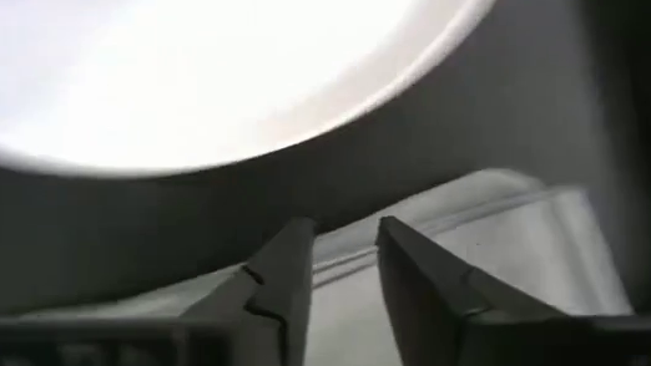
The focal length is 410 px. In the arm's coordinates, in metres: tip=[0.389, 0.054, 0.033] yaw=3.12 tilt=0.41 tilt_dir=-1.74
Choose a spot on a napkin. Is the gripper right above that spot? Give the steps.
Napkin: pixel (504, 257)
Going straight down, the gripper lands at: (341, 228)
Offset right in the picture ≈ 0.059 m
Offset up in the picture ≈ -0.011 m
Picture right, in the arm's axes = (cos(yaw), sin(yaw)) = (cos(3.12), sin(3.12)) = (-1.000, 0.022)
Picture up, in the arm's axes = (-sin(yaw), cos(yaw)) = (-0.022, -1.000)
Move = offset right × picture right + offset up × picture up = 0.059 × (-1.000, 0.022) + (-0.011) × (-0.022, -1.000) = (-0.059, 0.012) m
Goal = tip + move = (0.389, 0.054) + (-0.059, 0.012) = (0.330, 0.066) m
Length of the move = √((-0.059)² + 0.012²) = 0.060 m
Lined up (within 0.02 m)? 0.060 ≥ 0.02, so no
